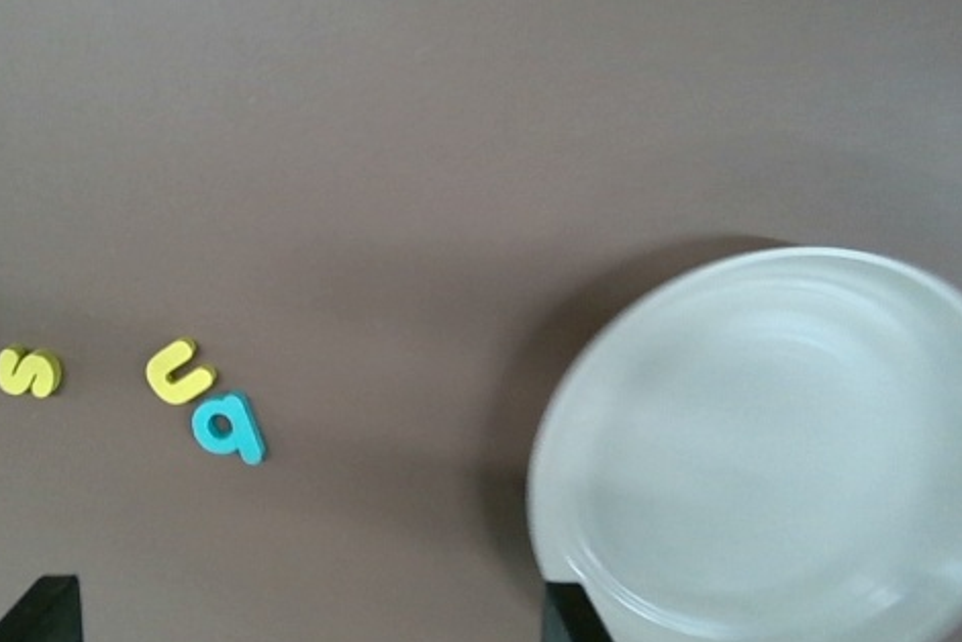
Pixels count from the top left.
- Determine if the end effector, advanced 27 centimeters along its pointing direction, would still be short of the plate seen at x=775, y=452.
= Nope
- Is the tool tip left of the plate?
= Yep
